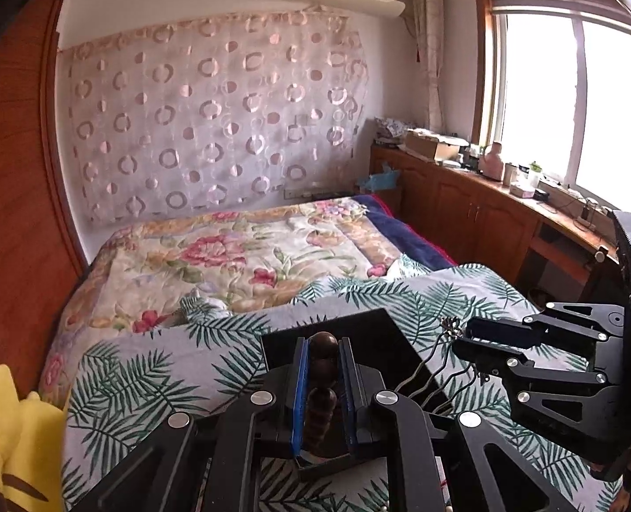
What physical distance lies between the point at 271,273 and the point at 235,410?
846mm

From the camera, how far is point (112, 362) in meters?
0.249

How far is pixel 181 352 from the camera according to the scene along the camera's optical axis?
0.913ft

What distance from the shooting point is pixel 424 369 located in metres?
0.205

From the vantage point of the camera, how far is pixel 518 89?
121.3 centimetres

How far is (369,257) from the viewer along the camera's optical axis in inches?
39.32

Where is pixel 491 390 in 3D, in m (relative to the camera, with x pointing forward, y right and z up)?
(0.228, 0.198, -0.147)

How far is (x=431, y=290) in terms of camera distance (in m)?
0.385

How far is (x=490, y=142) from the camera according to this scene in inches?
61.56

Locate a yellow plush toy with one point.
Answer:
(12, 440)

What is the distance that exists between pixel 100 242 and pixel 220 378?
215.8cm

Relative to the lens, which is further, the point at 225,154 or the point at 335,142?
the point at 335,142

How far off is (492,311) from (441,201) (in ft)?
4.630

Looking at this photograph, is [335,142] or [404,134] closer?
[404,134]

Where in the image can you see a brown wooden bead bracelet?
[321, 375]

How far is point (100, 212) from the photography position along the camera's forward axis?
1572 mm

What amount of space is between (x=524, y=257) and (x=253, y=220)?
138.6 cm

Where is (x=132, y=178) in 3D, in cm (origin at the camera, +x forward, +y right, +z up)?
(158.9, -133.0, 59.7)

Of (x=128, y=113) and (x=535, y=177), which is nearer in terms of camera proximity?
(x=535, y=177)
